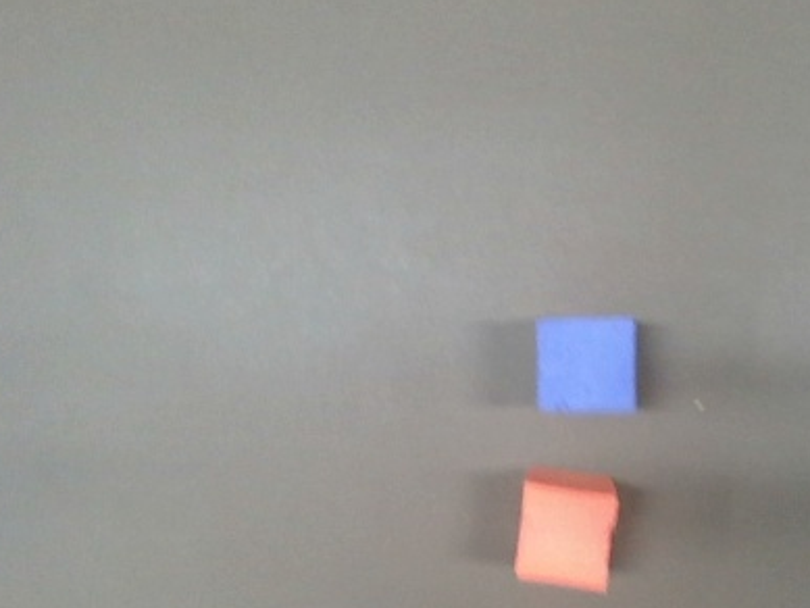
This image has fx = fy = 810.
Q1. Should the orange block at 569,507 go left or right if it is to be horizontally centred in this photo?
A1. Left.

Q2. Is the orange block at 569,507 narrow enough for fingers limited to a 14 cm opening?
A2. Yes.

